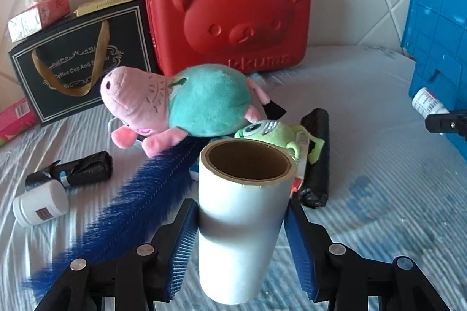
Of the two ends of the x-interval covering the white cardboard tube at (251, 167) and the blue feather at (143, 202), which, left or right, is set by the white cardboard tube? Return JSON.
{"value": "right"}

If I flick the blue feather sideways toward whichever left-or-right border of the image is farthest, does it go left or right? Return JSON.
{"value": "right"}

Of the statements the white cardboard tube is nearer or the blue feather is nearer, regarding closeness to the lens, which one is an error? Return JSON.
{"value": "the blue feather is nearer"}

